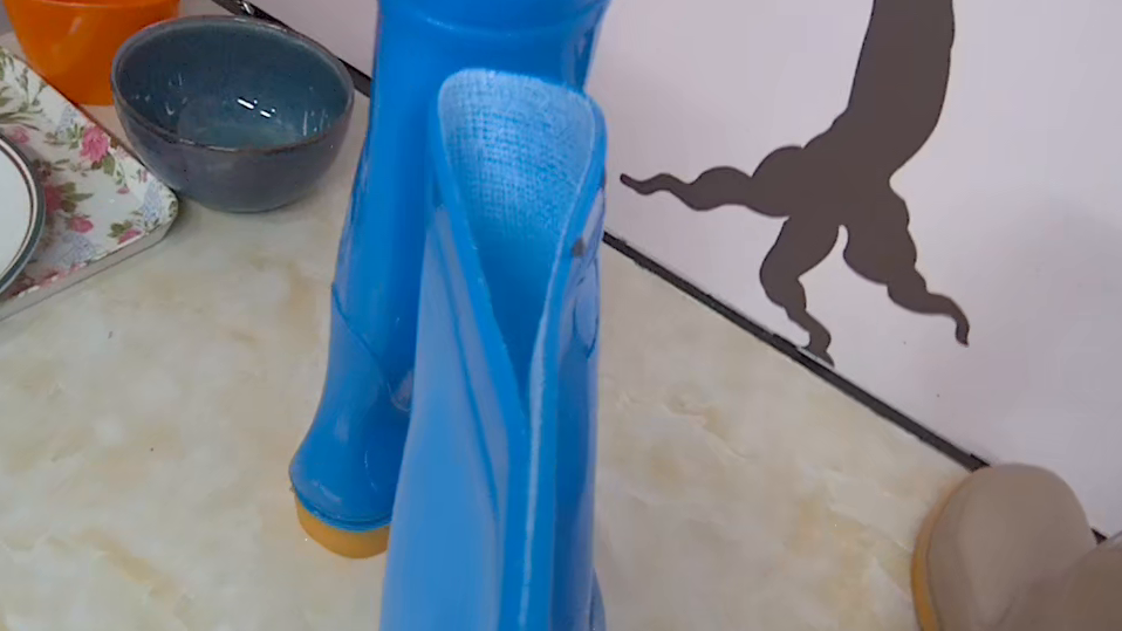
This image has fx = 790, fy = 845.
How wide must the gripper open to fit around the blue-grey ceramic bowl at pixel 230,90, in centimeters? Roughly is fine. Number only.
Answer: 14
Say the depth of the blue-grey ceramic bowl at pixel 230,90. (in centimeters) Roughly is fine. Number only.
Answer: 53
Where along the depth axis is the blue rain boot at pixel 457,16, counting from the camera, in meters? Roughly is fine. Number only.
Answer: 0.18
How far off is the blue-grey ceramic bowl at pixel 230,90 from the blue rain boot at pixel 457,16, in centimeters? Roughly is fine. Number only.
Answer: 40
